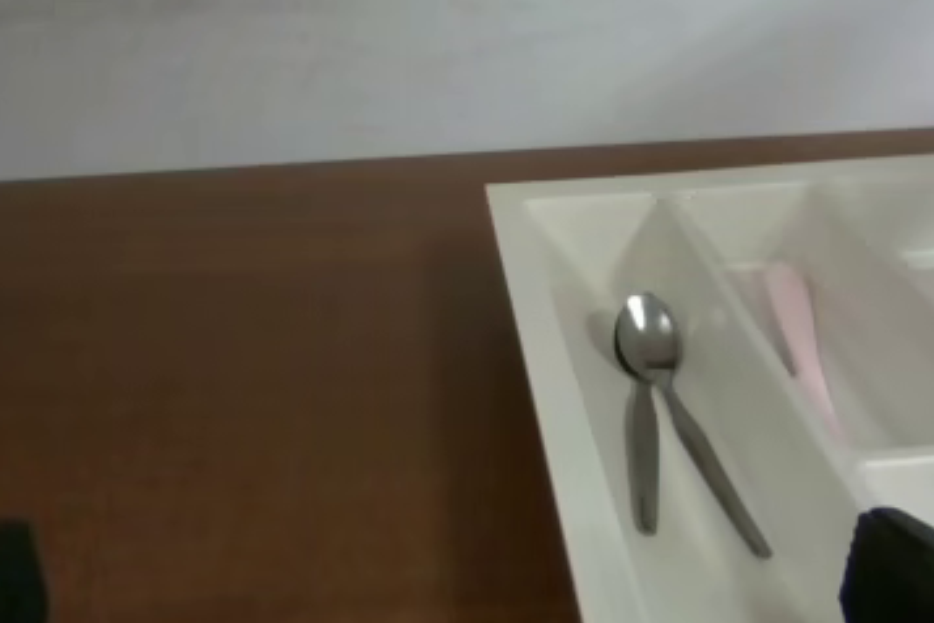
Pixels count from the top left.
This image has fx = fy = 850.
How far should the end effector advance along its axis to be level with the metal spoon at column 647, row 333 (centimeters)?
26.3 cm
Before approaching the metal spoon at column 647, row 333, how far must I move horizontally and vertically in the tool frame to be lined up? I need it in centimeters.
Right: 9.0 cm, down: 13.0 cm
